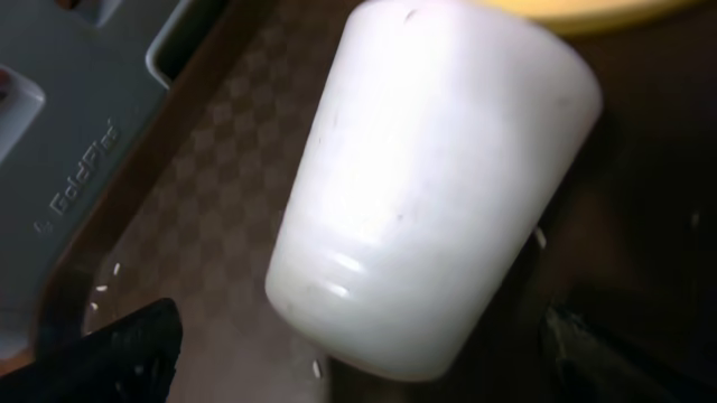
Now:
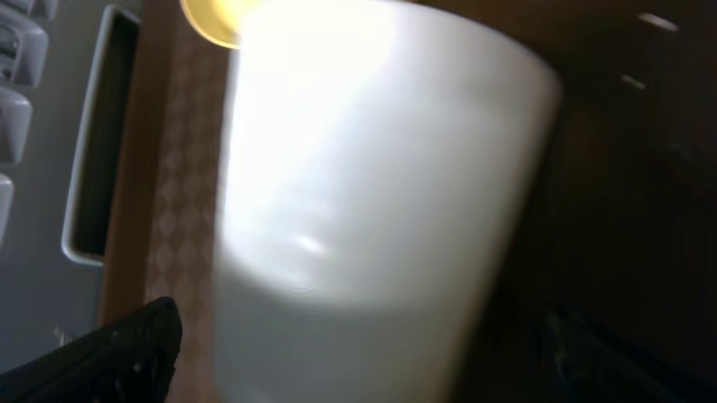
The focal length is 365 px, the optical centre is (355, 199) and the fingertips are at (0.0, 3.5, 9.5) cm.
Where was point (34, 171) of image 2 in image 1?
out of view
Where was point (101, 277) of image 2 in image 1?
[163, 97]
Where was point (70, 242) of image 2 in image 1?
[154, 55]
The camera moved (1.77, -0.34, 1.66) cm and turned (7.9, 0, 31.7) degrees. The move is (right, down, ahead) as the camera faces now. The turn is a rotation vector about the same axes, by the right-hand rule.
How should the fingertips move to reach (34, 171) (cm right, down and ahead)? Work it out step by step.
Same point in image 1: out of view, so can't triangulate
Depth by eye ≈ 16.9 cm
Right of the camera ≈ -15.1 cm
Down from the camera ≈ -1.3 cm
Offset = (right, down, depth) - fingertips = (-15.1, -1.3, 16.9) - (0.0, 3.5, 9.5) = (-15.1, -4.8, 7.4) cm
Between the fingers? no
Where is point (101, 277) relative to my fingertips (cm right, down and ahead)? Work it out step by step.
Same point in image 1: (163, 97)
Lens distortion: small
Corrected for the turn = (163, 97) rotated by (-7.9, 0, -31.7) degrees = (153, 261)
Disparity in x = 153 - 101 = 52 px
Pixels from centre = 153 - 355 = -202 px
Depth = (focal length · move right - pixels from centre · move ahead) / disparity = (365 · 1.77 - (-202) · 1.66) / 52 = (646.05 - (-335.32)) / 52 = 981.37 / 52 = 18.9 cm
Right of the camera ≈ -13.3 cm
Down from the camera ≈ 4.1 cm
Offset = (right, down, depth) - fingertips = (-13.3, 4.1, 18.9) - (0.0, 3.5, 9.5) = (-13.3, 0.6, 9.4) cm
Between the fingers? no
